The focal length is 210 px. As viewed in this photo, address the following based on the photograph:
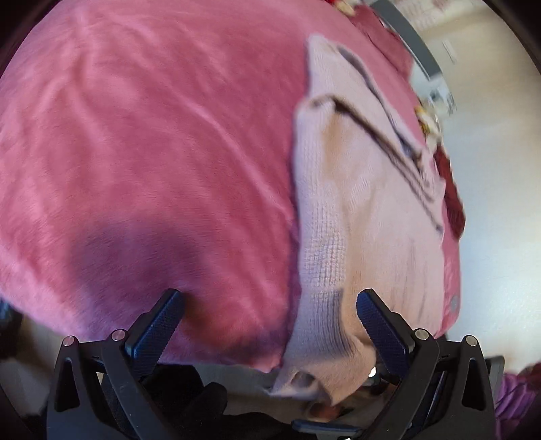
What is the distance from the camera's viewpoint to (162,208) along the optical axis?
11.0 centimetres

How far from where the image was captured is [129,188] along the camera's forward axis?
100 millimetres

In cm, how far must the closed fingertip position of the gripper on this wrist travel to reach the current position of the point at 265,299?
1.3

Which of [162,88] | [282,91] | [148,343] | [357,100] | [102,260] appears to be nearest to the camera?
[148,343]

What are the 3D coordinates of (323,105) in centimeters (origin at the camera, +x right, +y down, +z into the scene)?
(5.2, -12.3, 17.5)

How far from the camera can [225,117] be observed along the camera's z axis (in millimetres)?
142

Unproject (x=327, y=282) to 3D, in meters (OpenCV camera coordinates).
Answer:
(0.036, 0.033, 0.124)

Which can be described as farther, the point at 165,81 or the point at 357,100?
the point at 357,100

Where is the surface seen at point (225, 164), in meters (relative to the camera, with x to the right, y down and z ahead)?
(-0.031, -0.046, 0.137)

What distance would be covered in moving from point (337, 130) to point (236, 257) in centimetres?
17.3

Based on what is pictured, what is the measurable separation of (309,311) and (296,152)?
116 mm

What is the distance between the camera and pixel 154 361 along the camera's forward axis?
67mm

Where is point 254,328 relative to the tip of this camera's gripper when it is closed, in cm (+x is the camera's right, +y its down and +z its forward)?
(-1.0, 3.1, -0.2)

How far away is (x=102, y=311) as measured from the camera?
0.261 ft

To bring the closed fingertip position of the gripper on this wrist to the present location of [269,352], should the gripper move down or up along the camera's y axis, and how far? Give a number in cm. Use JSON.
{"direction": "down", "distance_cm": 5.3}

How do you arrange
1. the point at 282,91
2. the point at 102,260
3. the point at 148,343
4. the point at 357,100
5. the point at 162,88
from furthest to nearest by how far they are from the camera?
the point at 357,100 → the point at 282,91 → the point at 162,88 → the point at 102,260 → the point at 148,343

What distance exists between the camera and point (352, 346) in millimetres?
115

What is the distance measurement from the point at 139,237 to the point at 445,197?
2.830ft

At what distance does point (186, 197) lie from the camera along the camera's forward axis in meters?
0.119

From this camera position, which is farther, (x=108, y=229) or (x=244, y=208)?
(x=244, y=208)

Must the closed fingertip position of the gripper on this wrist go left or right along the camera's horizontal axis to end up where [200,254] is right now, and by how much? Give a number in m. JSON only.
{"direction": "left", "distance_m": 0.041}

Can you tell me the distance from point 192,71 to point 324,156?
136 millimetres

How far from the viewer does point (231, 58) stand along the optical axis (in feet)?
0.507

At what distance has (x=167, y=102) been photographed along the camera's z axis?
119 mm

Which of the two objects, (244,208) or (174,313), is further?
(244,208)

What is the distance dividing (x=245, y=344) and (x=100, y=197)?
0.129 metres
